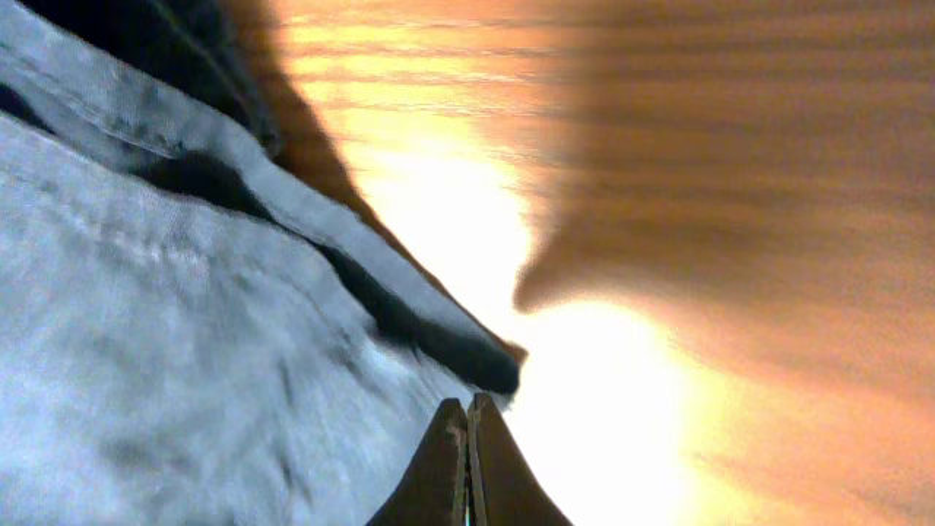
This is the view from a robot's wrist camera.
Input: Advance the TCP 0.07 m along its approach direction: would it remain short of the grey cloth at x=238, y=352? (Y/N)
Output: N
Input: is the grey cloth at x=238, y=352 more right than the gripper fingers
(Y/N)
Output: N
